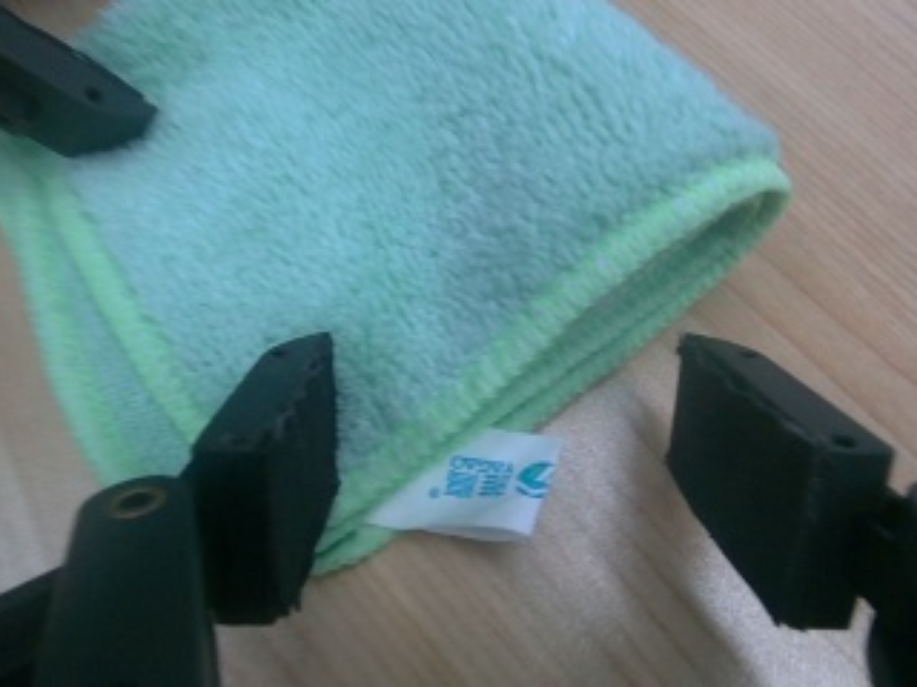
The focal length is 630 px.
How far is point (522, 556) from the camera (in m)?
0.105
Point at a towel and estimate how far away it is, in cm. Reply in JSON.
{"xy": [419, 184], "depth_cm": 10.4}
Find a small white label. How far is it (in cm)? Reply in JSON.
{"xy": [471, 485], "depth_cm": 8.8}
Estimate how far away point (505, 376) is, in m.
0.088
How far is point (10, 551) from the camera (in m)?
0.109
